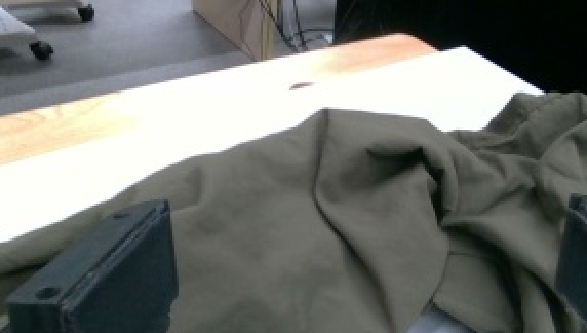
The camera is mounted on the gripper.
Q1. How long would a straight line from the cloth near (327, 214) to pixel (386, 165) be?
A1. The Euclidean distance from the cloth near (327, 214) to pixel (386, 165) measures 45 mm.

